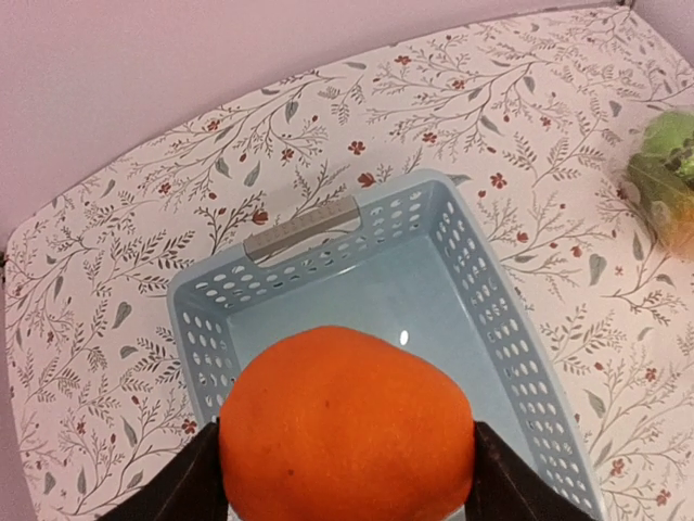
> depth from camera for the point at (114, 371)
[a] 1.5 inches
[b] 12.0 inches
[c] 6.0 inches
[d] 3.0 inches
b
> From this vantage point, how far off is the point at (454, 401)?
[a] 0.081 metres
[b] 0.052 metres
a
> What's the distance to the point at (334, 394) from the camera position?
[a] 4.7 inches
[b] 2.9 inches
b
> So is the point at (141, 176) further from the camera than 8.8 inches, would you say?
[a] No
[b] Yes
b
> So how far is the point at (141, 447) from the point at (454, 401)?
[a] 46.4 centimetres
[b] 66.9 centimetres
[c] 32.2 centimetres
c
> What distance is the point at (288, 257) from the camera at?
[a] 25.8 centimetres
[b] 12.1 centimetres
a
